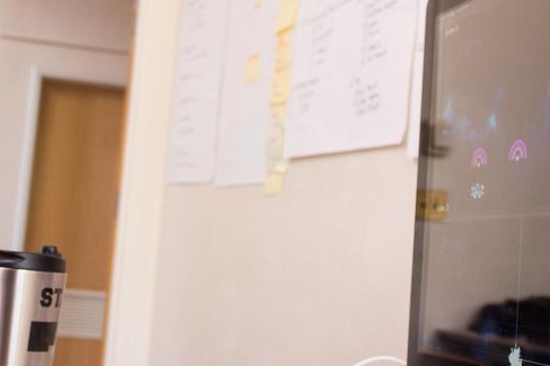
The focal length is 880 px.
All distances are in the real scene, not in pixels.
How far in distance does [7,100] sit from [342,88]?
4.00m

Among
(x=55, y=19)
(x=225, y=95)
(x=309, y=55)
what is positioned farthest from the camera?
(x=55, y=19)

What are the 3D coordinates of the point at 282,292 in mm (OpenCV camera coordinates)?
(16, 245, 1977)

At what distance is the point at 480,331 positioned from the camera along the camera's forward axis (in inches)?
30.4

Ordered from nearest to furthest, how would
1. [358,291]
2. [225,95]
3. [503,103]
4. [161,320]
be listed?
[503,103] → [358,291] → [225,95] → [161,320]

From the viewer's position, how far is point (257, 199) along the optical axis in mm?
2175

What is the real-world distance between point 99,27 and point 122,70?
29 cm

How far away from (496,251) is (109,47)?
4.91 meters

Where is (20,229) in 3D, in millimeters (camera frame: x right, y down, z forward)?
(-1566, 285, 5433)

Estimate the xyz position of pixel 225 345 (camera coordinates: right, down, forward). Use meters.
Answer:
(-0.13, 0.43, 2.31)

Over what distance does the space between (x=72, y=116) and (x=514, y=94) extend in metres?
5.08

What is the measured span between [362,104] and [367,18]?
17 centimetres

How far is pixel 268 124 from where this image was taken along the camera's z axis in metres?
2.15

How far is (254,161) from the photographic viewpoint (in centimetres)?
221

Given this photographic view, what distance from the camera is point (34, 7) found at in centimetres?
529

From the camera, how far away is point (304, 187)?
75.4 inches

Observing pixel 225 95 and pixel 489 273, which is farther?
pixel 225 95

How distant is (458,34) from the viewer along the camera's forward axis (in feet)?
2.81

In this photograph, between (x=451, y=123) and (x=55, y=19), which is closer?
(x=451, y=123)

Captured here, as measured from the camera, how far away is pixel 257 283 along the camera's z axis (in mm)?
2126

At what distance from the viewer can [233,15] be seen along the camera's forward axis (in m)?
2.56

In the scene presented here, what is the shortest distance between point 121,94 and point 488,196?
16.6ft
